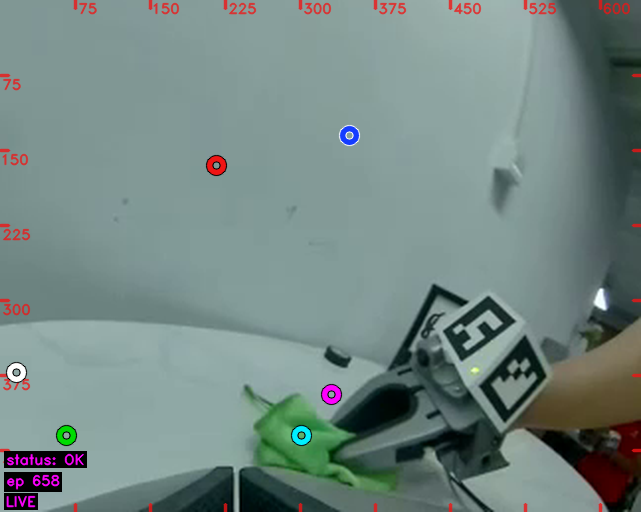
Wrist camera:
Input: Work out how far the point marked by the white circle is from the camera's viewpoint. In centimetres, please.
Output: It's 14.7cm away.
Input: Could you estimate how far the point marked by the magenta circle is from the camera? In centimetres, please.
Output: Looks like 39.9cm.
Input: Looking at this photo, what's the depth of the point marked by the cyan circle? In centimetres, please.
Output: Its depth is about 21.1cm.
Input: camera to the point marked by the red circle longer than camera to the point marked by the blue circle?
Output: no
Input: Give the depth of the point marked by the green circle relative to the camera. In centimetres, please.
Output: 12.7cm from the camera.
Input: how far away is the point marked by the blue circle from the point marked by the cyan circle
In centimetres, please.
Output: It's about 46.9cm.
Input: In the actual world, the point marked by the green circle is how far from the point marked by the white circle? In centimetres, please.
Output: Somewhere around 8.4cm.
